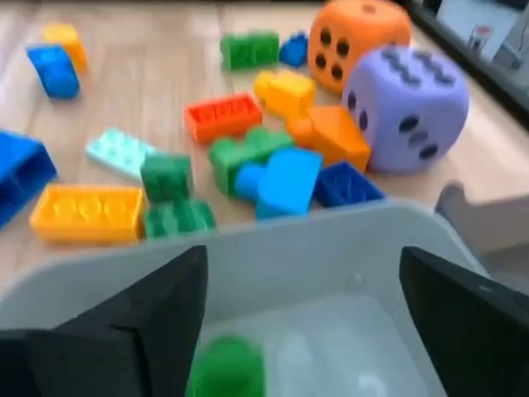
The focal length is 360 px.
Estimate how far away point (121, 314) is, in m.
0.065
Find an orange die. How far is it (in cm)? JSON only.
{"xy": [357, 25], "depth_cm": 33.6}
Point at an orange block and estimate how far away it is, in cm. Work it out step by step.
Location: (220, 117)
Edge pixels: (187, 126), (260, 110)
Size in the image = √((260 - 187)² + (126 - 110)²) = 75 px
True size ≈ 6.7 cm
Distance from the camera = focal length · true size / size in the image = 360 · 6.7 / 75 = 32.2 cm
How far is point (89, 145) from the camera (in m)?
0.287
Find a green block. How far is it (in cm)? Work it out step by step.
Location: (250, 50)
Edge pixels: (222, 53), (279, 47)
Size in the image = √((279 - 222)² + (53 - 47)²) = 57 px
True size ≈ 6.7 cm
Distance from the camera = focal length · true size / size in the image = 360 · 6.7 / 57 = 42.3 cm
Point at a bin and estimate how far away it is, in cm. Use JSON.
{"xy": [306, 293], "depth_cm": 21.5}
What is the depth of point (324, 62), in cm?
39.3
